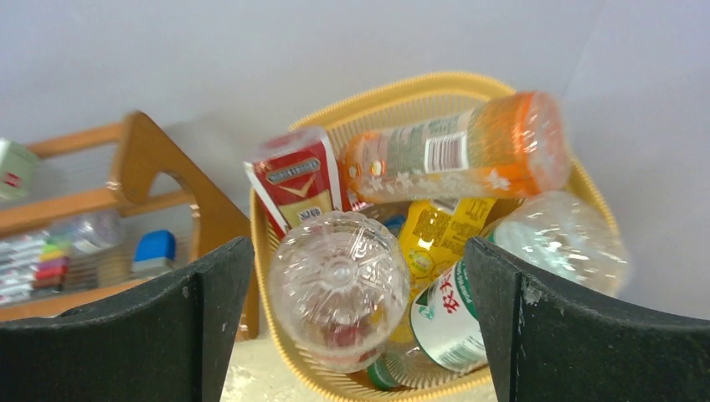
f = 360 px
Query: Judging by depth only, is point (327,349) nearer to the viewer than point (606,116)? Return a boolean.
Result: True
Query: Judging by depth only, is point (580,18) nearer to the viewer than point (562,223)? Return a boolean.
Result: False
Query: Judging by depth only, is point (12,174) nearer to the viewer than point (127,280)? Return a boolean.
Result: True
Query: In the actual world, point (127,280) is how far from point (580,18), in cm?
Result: Roughly 63.7 cm.
